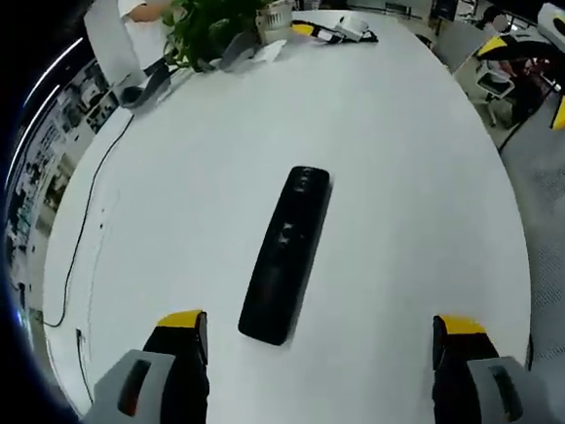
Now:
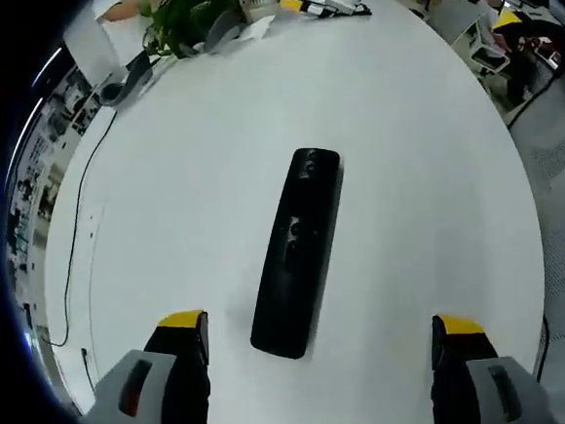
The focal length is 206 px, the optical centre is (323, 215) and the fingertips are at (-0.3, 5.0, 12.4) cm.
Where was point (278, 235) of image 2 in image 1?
[270, 237]
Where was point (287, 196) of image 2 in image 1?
[282, 205]
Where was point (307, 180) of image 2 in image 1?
[300, 193]
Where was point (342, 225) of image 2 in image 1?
[329, 233]
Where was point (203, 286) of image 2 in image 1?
[200, 285]
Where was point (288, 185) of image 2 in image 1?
[283, 196]
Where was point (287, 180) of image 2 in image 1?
[283, 192]
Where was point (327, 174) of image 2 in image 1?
[317, 190]
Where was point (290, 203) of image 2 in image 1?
[284, 211]
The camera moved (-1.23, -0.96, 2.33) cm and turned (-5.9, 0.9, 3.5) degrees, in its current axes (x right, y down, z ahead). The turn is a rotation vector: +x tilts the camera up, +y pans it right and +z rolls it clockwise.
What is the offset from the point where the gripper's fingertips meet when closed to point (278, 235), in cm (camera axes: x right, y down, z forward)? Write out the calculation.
Match in image 1: (270, 237)
Lens distortion: small
Corrected for the turn = (270, 237) rotated by (5.9, -0.9, -3.5) degrees = (268, 219)
Parallax in y = 219 - 235 = -16 px
Pixels from centre = 219 - 215 = 4 px
Depth = (focal length * move down - pixels from centre * move ahead) / parallax = (206 * (-0.96) - 4 * 2.33) / (-16) = (-197.76 - 9.32) / (-16) = -207.08 / (-16) = 12.9 cm
Right of the camera = (x - centre x) * depth / focal length = (278 - 323) * 12.9 / 206 = -2.8 cm
Down from the camera = (y - centre y) * depth / focal length = (235 - 215) * 12.9 / 206 = 1.3 cm
From the fingertips = (right, down, depth) - fingertips = (-2.8, 1.3, 12.9) - (-0.3, 5.0, 12.4) = (-2.5, -3.7, 0.5) cm
If I closed now, would that point be between the fingertips? no
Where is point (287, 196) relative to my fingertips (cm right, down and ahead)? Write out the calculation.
Match in image 1: (282, 205)
Lens distortion: small
Corrected for the turn = (282, 205) rotated by (5.9, -0.9, -3.5) degrees = (277, 186)
Parallax in x = 277 - 287 = -10 px
Pixels from centre = 277 - 323 = -46 px
Depth = (focal length * move right - pixels from centre * move ahead) / parallax = (206 * (-1.23) - (-46) * 2.33) / (-10) = (-253.38 - (-107.18)) / (-10) = -146.2 / (-10) = 14.6 cm
Right of the camera = (x - centre x) * depth / focal length = (287 - 323) * 14.6 / 206 = -2.6 cm
Down from the camera = (y - centre y) * depth / focal length = (196 - 215) * 14.6 / 206 = -1.3 cm
From the fingertips = (right, down, depth) - fingertips = (-2.6, -1.3, 14.6) - (-0.3, 5.0, 12.4) = (-2.3, -6.3, 2.2) cm
If I closed now, would that point be between the fingertips? no
